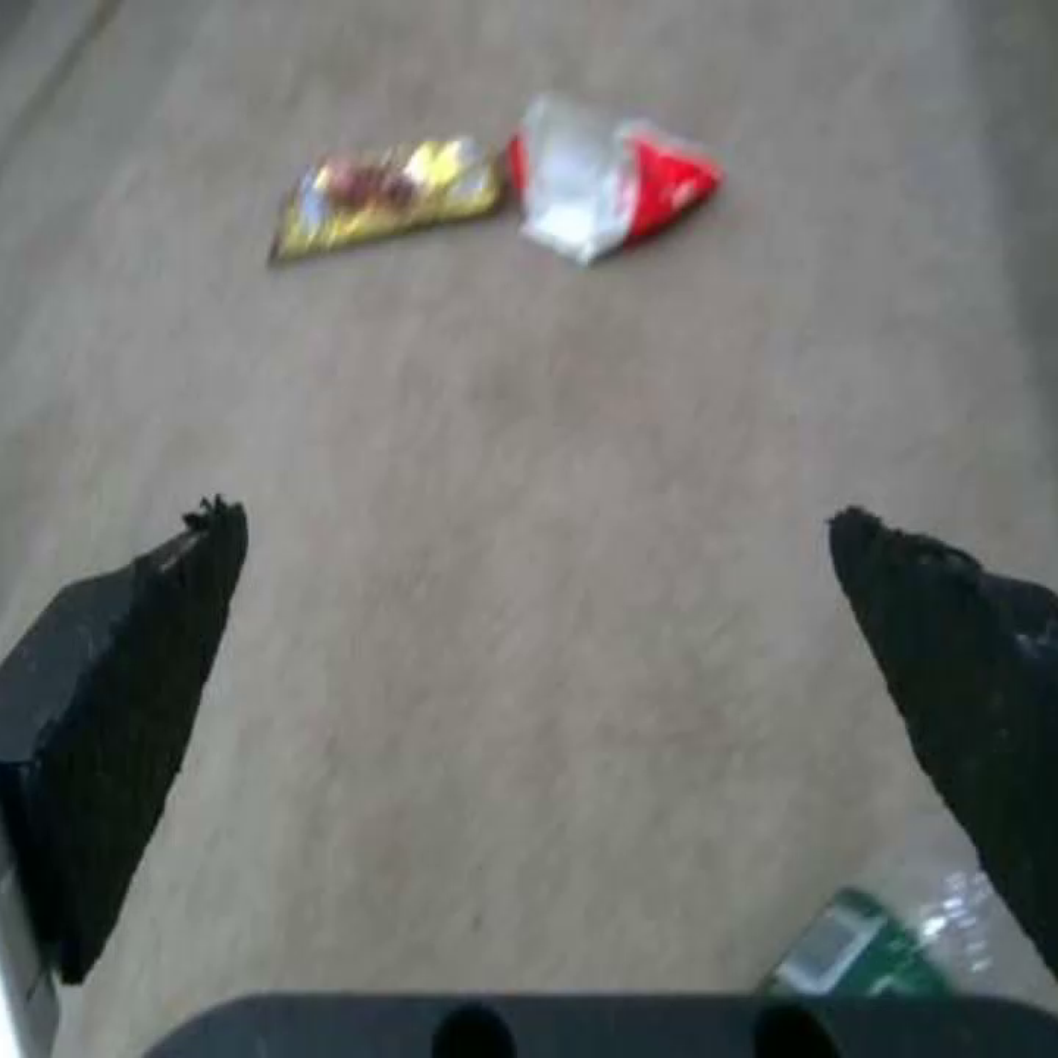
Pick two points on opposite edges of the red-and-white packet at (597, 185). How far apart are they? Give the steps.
True size ≈ 13.8 cm
Endpoints: (509, 147), (674, 220)
Apparent size = sqrt((674 - 509)^2 + (220 - 147)^2) = 180 px
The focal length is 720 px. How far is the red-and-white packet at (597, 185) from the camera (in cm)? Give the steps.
Depth = focal length * true size / apparent size = 720 * 13.8 / 180 = 55.2 cm
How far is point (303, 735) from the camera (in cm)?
40.8
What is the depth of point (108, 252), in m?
0.677
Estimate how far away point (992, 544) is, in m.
0.377
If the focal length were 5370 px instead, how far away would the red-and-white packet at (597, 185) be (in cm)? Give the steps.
Depth = focal length * true size / apparent size = 5370 * 13.8 / 180 = 411.7 cm
